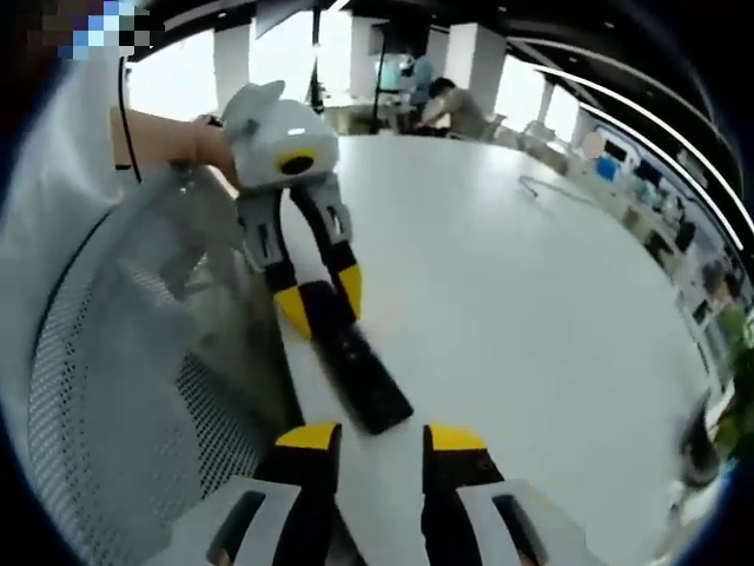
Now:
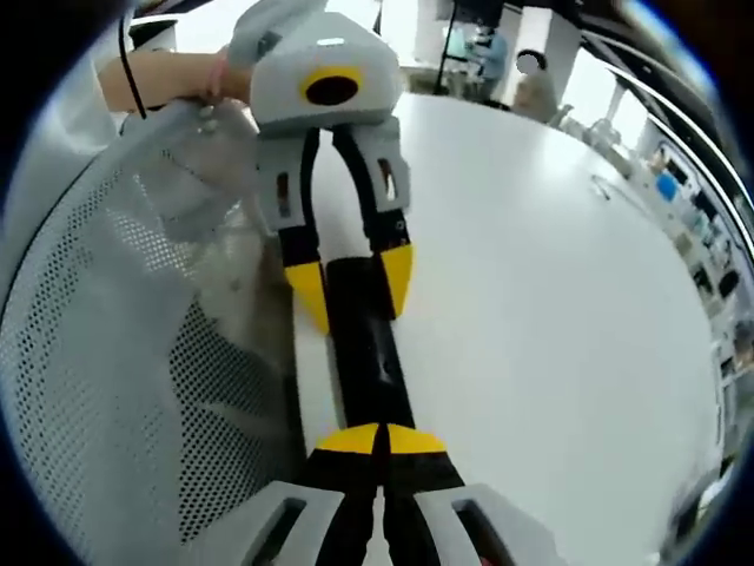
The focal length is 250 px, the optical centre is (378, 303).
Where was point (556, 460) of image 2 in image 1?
[524, 409]
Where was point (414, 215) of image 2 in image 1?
[357, 243]
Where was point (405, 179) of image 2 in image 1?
[347, 218]
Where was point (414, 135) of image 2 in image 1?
[354, 173]
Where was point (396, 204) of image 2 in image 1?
[343, 237]
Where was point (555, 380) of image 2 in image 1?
[503, 346]
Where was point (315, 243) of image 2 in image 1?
[292, 273]
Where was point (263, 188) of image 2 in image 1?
[248, 236]
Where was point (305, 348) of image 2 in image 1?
[294, 353]
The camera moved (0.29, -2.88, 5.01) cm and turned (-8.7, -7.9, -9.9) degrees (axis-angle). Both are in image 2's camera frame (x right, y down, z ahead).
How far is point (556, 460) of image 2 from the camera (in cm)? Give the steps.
Same point in image 1: (524, 409)
Lens distortion: too large to triangulate
Depth by eye: about 12.5 cm
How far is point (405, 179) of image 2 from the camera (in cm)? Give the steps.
Same point in image 1: (347, 218)
Lens distortion: too large to triangulate
Depth by eye: about 13.7 cm
